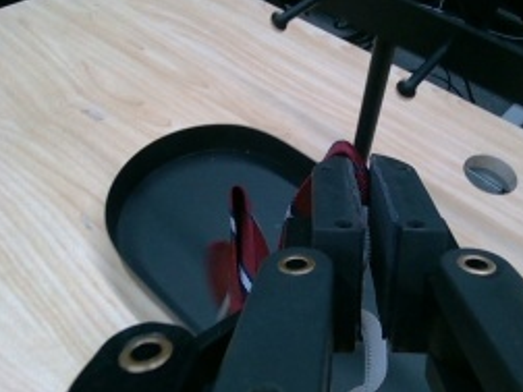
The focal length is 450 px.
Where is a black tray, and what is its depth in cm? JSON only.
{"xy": [175, 181], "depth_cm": 36.7}
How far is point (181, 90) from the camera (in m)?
0.448
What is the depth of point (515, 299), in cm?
6.3
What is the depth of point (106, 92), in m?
0.436
